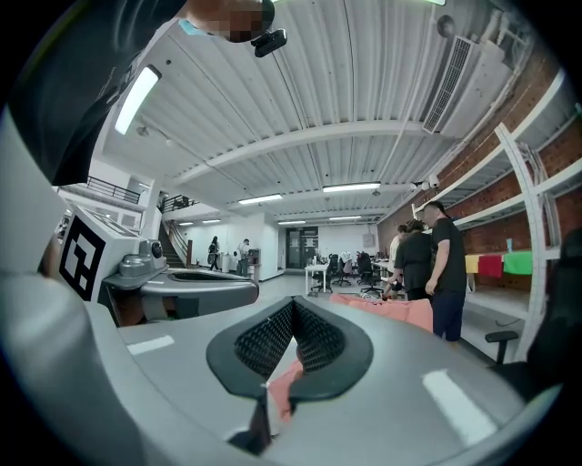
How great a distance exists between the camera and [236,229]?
17.565 feet

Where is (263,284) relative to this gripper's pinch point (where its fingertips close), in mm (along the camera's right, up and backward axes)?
(-1061, -1901, -4679)

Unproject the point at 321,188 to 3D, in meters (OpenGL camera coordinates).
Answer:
(0.784, 1.141, -3.614)

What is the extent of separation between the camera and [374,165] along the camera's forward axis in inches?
95.82

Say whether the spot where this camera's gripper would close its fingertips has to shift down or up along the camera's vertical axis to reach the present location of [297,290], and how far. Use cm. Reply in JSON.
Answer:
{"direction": "down", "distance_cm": 174.0}

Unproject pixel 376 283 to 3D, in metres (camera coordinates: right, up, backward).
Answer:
(2.806, -1.753, -4.015)

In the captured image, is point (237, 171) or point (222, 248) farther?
point (222, 248)

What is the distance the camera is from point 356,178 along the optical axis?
305.2 cm

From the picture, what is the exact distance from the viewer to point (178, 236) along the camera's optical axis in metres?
5.06

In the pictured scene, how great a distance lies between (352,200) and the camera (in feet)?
14.22

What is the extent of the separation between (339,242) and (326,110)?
447.3cm

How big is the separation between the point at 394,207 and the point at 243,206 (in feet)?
16.86

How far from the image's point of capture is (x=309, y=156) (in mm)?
2381

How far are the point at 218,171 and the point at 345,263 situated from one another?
4.59m

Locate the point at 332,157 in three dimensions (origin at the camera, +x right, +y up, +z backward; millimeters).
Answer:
(746, 1385, -2355)

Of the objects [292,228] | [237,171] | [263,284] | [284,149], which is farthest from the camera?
[292,228]

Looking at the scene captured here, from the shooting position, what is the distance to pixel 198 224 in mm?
5356

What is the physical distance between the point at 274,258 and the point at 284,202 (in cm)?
233.4

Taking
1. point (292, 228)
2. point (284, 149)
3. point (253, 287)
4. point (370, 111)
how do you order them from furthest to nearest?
point (292, 228) > point (284, 149) > point (370, 111) > point (253, 287)

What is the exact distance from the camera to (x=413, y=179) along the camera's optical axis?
2709 mm

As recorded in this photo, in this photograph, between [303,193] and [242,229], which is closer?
[303,193]

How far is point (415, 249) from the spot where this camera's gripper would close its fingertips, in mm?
1950

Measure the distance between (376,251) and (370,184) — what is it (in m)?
3.36

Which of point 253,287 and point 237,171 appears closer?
point 253,287

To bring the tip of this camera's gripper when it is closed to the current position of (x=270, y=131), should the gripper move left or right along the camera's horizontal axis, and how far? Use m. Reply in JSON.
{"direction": "left", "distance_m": 0.327}

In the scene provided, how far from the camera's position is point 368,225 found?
197.98 inches

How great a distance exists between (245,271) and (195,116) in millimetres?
4774
